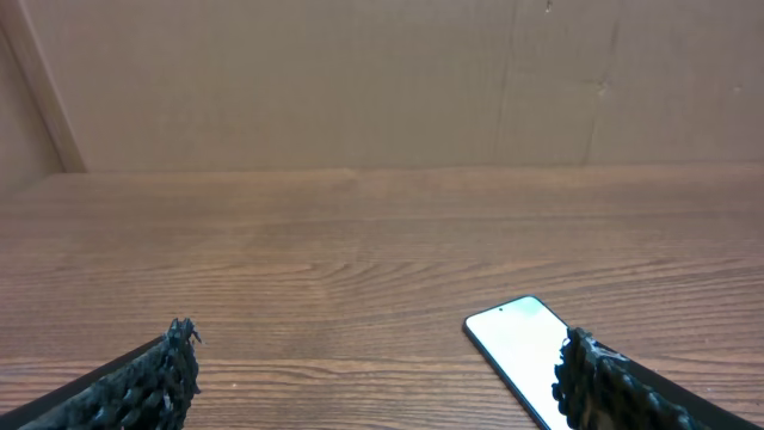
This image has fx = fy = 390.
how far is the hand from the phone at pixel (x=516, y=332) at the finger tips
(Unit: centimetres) 25.0 cm
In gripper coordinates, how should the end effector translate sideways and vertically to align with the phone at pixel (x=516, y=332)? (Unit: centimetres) right 10.8 cm and down 15.0 cm
